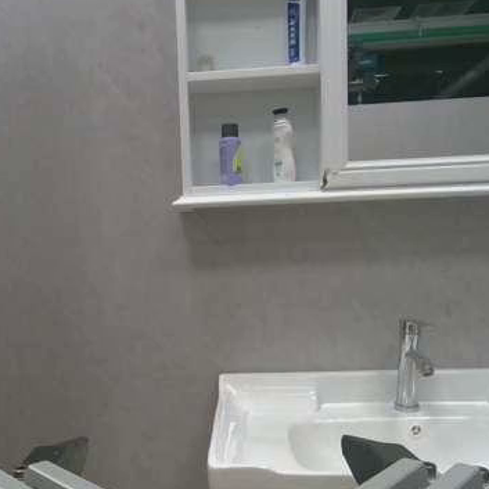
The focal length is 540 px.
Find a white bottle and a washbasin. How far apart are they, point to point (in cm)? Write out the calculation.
White bottle: at (283, 130), depth ≈ 105.4 cm
Washbasin: at (279, 424), depth ≈ 105.2 cm
Offset in the image plane ≈ 57.2 cm
Depth offset = 105.4 - 105.2 = 0.2 cm
Distance = √(offset in the image plane² + depth offset²) = √(57.2² + 0.2²) = 57.2 cm
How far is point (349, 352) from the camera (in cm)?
117.2
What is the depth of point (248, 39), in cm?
112.3
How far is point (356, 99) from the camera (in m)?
1.04
